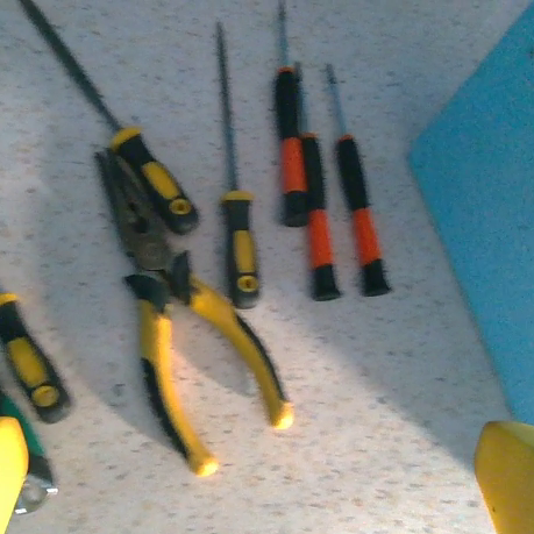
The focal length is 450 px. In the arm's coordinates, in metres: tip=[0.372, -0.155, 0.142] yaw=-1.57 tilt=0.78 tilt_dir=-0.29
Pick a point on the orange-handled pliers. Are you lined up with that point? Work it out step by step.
Orange-handled pliers: pixel (155, 343)
Spot straight below the gripper: (176, 421)
Offset right in the picture ≈ -0.012 m
Offset up in the picture ≈ 0.034 m
Picture right, in the arm's axes = (cos(yaw), sin(yaw)) = (cos(-1.57), sin(-1.57)) = (0.001, -1.000)
Picture up, in the arm's axes = (-sin(yaw), cos(yaw)) = (1.000, 0.001)
Move = offset right × picture right + offset up × picture up = -0.012 × (0.001, -1.000) + 0.034 × (1.000, 0.001) = (0.034, 0.012) m
Goal = tip + move = (0.372, -0.155) + (0.034, 0.012) = (0.406, -0.143) m
Distance to move = √(0.034² + 0.012²) = 0.036 m
Lined up (within 0.02 m)? 0.036 ≥ 0.02, so no
